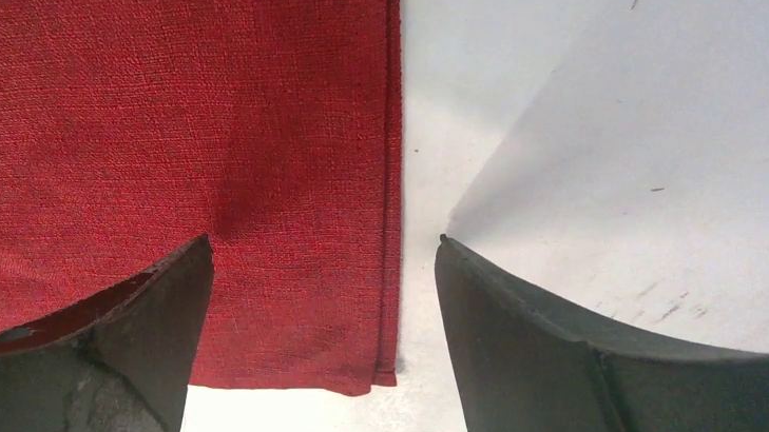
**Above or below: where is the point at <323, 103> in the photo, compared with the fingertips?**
above

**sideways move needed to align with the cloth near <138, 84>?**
5 centimeters left

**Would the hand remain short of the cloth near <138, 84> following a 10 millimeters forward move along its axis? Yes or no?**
yes

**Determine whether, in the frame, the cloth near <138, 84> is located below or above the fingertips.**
above

